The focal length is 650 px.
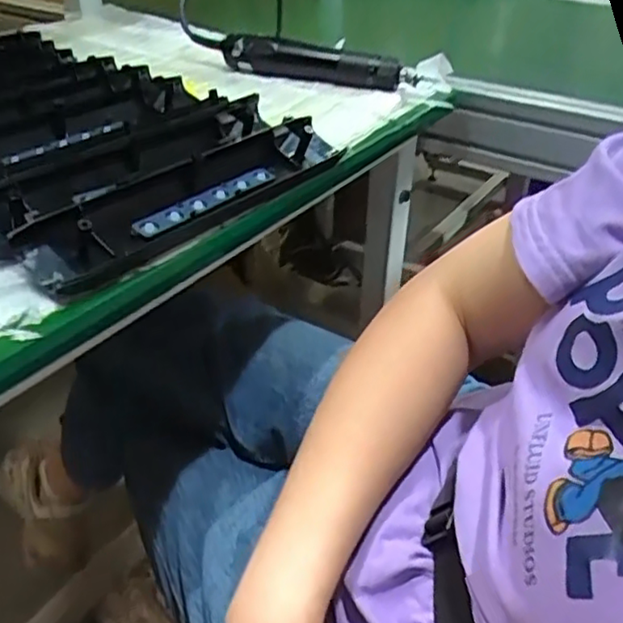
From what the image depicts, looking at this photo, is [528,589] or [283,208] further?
[283,208]

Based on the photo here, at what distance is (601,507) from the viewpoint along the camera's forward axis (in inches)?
8.98

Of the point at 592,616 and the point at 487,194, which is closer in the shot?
the point at 592,616

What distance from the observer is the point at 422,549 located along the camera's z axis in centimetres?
35.2

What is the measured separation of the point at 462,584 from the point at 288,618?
9.1 cm

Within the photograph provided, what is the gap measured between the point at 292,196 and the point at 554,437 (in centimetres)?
29.1

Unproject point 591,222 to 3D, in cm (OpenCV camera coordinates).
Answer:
(12.4, -3.9, 28.7)

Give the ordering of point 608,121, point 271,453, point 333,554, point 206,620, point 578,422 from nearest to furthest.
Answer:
point 578,422, point 333,554, point 206,620, point 271,453, point 608,121

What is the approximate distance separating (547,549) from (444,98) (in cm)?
53.4

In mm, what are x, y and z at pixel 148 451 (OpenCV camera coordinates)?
(-166, 142, 658)

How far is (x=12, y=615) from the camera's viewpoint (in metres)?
1.20

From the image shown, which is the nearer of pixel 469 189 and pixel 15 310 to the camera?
pixel 15 310

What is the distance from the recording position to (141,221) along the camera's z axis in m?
0.41

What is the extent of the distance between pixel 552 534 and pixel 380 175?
1.792ft

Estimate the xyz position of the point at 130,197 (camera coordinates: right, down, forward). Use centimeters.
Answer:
(-11.9, -7.5, 42.7)

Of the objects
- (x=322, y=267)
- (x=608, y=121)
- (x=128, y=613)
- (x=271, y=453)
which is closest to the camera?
(x=271, y=453)

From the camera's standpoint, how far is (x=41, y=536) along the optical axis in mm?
877

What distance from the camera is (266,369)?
556 mm

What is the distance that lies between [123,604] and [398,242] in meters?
0.67

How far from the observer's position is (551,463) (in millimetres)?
259

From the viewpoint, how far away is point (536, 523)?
0.805ft

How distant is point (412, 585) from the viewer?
1.131ft

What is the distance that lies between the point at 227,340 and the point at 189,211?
0.18m
